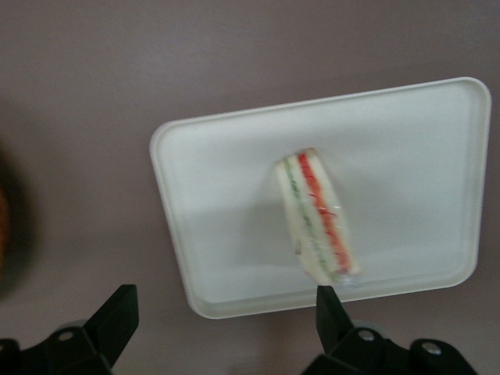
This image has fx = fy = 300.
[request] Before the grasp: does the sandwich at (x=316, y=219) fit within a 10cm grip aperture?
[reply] yes
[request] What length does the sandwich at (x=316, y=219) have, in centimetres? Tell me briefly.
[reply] around 14.8cm
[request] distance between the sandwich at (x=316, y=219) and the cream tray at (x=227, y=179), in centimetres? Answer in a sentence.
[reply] I get 11.7cm.
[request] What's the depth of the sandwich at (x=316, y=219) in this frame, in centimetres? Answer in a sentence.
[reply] I'd say 31.1cm.
